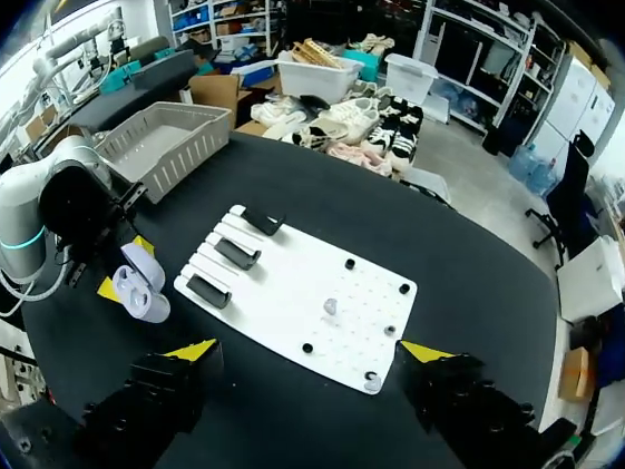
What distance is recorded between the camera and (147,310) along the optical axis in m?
0.120

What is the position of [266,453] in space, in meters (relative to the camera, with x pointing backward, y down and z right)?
(-0.174, 0.245, -0.051)

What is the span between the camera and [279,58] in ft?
3.225

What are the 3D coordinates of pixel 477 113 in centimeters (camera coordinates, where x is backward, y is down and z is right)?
(-204.7, -153.2, 197.5)

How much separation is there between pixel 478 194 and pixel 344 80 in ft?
4.712

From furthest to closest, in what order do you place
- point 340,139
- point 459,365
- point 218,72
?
point 218,72 > point 340,139 > point 459,365

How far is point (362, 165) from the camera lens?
27.16 inches

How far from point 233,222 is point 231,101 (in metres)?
1.349

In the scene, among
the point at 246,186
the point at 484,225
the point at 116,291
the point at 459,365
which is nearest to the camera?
the point at 459,365

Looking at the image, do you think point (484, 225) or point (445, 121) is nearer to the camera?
point (445, 121)

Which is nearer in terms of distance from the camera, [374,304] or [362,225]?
[374,304]

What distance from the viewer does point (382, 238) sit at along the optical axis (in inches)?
13.54

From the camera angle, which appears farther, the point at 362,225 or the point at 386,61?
the point at 386,61

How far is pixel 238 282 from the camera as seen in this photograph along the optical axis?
287mm

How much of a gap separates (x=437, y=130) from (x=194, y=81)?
2.333 m

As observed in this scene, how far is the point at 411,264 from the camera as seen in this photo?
1.054 ft

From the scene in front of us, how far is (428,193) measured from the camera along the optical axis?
1291 mm

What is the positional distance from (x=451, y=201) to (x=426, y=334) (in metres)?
1.579

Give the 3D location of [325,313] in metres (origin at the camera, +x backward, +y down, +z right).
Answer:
(-0.270, 0.094, 0.016)

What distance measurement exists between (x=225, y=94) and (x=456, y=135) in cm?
236.9

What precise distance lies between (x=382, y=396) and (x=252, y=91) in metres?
1.992

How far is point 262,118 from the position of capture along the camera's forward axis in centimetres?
93.6

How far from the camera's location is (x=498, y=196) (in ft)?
5.363
